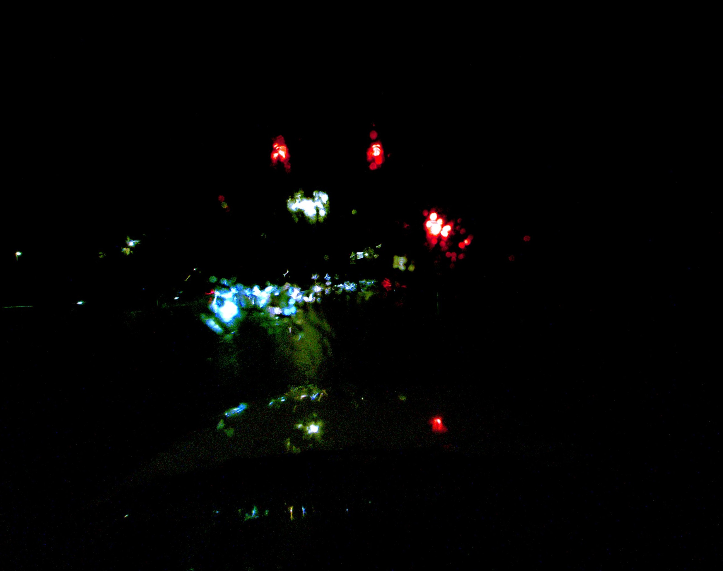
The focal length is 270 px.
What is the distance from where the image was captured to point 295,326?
32.5ft

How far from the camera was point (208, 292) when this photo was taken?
3566cm

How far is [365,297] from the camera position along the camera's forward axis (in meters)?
70.7

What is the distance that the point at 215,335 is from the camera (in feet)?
27.2

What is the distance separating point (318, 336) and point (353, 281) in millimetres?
63019

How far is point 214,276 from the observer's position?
31852mm

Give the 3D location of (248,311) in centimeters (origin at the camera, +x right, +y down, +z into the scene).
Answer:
(-823, 188, 1892)

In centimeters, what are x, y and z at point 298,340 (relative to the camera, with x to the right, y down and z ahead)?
(-191, 156, 757)

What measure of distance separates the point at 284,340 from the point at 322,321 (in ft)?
12.5

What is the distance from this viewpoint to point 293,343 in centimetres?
716

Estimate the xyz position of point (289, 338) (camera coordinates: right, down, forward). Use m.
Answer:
(-2.23, 1.54, 7.79)

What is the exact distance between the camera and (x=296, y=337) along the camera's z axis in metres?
8.03

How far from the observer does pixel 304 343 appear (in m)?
7.20

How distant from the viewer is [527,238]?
517 cm
